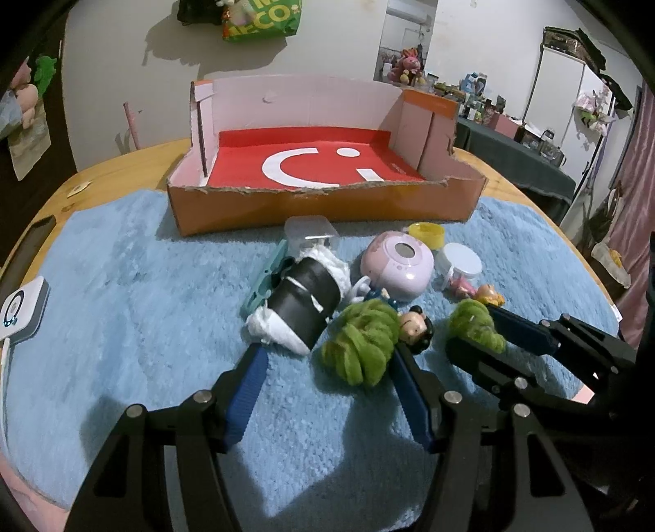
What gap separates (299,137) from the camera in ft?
1.036

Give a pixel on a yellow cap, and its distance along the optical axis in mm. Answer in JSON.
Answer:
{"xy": [427, 234], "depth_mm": 190}

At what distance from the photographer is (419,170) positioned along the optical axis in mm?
302

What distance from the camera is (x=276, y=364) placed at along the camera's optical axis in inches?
4.75

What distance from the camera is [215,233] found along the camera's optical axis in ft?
0.592

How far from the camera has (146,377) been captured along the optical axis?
0.336 ft

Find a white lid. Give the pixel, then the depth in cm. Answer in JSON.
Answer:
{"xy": [460, 262], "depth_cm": 17.3}

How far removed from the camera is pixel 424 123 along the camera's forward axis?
0.873 ft

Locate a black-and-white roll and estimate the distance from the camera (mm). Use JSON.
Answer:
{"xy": [302, 304], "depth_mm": 120}

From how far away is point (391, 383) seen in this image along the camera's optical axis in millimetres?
119

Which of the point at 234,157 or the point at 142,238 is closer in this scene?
the point at 142,238

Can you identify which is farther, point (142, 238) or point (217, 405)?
point (142, 238)

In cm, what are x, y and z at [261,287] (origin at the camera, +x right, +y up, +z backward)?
(-3.7, -0.2, -13.9)

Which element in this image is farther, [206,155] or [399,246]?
[206,155]

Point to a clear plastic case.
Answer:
(310, 231)

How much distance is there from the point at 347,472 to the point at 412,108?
40.1cm

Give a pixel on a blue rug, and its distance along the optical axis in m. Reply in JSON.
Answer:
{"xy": [123, 295], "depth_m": 0.130}

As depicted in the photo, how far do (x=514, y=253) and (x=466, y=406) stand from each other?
0.732 ft

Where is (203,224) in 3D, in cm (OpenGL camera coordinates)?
(-9.3, 4.5, -16.9)

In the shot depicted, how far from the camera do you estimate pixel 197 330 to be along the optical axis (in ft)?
0.413

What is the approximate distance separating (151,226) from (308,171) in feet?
0.576

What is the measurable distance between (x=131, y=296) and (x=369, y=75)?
1442mm

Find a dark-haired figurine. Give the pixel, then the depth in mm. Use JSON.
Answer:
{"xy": [413, 325], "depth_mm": 125}
